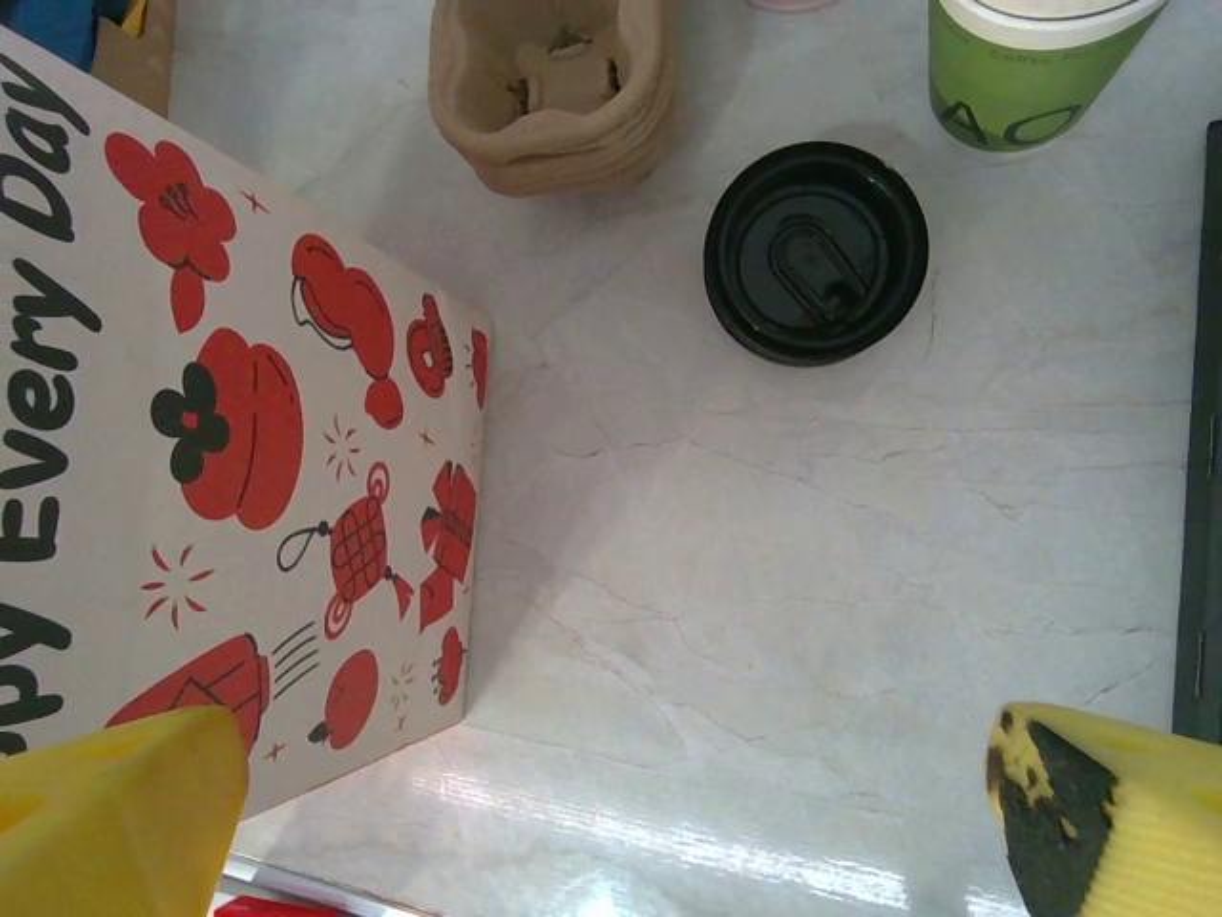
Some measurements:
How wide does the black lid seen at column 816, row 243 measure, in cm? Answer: 9 cm
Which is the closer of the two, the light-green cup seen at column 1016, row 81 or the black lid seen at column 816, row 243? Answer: the light-green cup
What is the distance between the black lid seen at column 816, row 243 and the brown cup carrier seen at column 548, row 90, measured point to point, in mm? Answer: 150 mm
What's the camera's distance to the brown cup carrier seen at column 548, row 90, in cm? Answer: 36 cm
